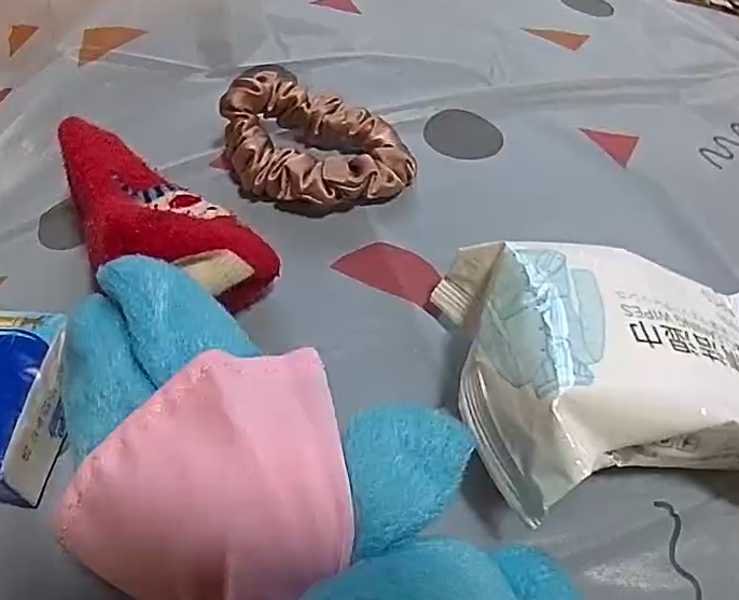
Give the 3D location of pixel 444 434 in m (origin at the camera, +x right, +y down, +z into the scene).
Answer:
(0.017, 0.030, 0.144)

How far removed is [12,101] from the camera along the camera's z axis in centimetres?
28.0

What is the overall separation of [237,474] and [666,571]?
0.112m

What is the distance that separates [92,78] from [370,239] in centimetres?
16.0

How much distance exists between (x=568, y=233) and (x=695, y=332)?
0.078 m

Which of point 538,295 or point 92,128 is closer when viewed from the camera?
point 538,295

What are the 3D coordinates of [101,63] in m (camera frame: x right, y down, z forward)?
(-0.121, -0.117, 0.279)

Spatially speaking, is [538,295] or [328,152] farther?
[328,152]

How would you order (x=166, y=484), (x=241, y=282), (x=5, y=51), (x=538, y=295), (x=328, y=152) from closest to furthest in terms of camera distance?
(x=166, y=484)
(x=538, y=295)
(x=241, y=282)
(x=328, y=152)
(x=5, y=51)

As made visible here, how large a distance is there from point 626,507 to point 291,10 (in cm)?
29.3

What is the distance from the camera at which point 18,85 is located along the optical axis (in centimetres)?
29.5

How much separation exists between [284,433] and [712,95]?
285mm

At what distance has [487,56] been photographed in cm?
30.8

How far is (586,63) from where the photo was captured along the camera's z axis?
30.8cm

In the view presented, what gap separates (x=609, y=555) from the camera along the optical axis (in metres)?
0.152

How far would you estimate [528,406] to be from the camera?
0.467ft

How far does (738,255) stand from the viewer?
224 millimetres

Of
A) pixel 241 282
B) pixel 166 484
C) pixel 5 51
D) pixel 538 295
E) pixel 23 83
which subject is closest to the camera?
pixel 166 484

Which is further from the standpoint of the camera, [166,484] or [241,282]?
[241,282]

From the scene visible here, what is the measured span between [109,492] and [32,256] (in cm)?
14.2

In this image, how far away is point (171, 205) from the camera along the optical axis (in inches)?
7.95

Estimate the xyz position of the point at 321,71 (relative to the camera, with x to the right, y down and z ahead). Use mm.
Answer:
(-21, -108, 296)

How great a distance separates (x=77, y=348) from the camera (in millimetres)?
166
